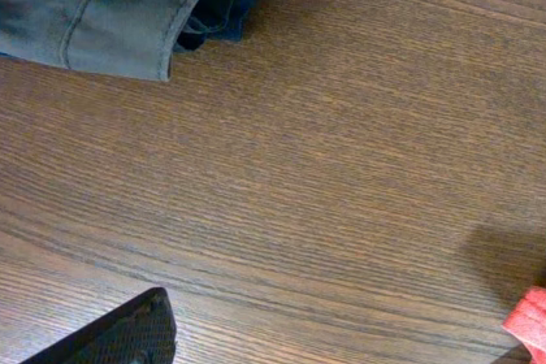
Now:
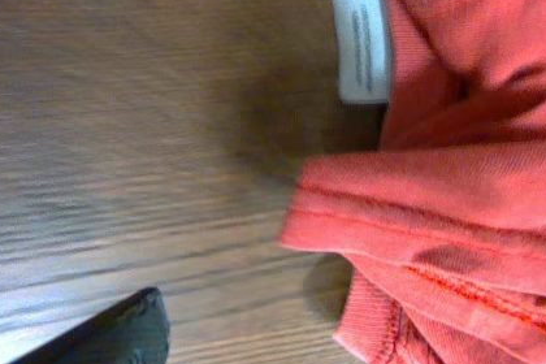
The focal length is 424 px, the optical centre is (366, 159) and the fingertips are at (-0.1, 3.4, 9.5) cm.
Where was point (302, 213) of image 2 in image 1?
[522, 314]
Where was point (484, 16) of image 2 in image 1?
out of view
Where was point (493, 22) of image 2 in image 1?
out of view
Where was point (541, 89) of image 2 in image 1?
out of view
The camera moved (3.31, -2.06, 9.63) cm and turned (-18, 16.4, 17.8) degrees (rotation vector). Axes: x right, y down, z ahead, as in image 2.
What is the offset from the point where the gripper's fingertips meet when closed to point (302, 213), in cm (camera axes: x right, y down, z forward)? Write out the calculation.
In image 1: (522, 314)
Lens distortion: small
Without the rotation = (522, 314) rotated by (18, -16.4, -17.8) degrees = (407, 140)
Disparity in x = 407 - 302 = 105 px
Pixels from centre = 407 - 366 = 41 px
Depth = (focal length * move right - pixels from centre * move ahead) / disparity = (424 * 3.31 - 41 * 9.63) / 105 = (1403.44 - 394.83) / 105 = 1008.61 / 105 = 9.6 cm
Right of the camera = (x - centre x) * depth / focal length = (302 - 366) * 9.6 / 424 = -1.4 cm
Down from the camera = (y - centre y) * depth / focal length = (213 - 159) * 9.6 / 424 = 1.2 cm
Offset = (right, down, depth) - fingertips = (-1.4, 1.2, 9.6) - (-0.1, 3.4, 9.5) = (-1.3, -2.2, 0.1) cm
Would closing now pinch that exact spot? no
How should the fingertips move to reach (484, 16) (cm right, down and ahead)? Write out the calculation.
In image 1: out of view, so can't triangulate
Depth ~ 10.8 cm
Right of the camera = (x - centre x) * depth / focal length = (484 - 366) * 10.8 / 424 = 3.0 cm
Down from the camera = (y - centre y) * depth / focal length = (16 - 159) * 10.8 / 424 = -3.6 cm
Offset = (right, down, depth) - fingertips = (3.0, -3.6, 10.8) - (-0.1, 3.4, 9.5) = (3.1, -7.0, 1.3) cm
Would closing now pinch that exact spot? no
